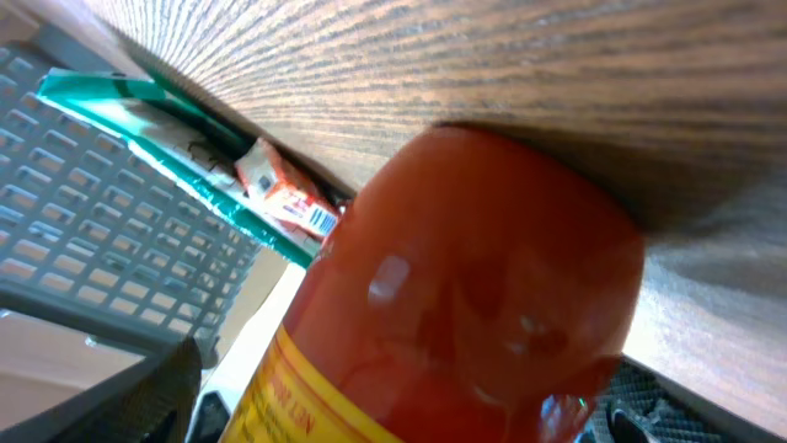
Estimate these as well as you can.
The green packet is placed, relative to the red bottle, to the left in this shot.
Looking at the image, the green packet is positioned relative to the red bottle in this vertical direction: up.
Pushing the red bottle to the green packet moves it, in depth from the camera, farther
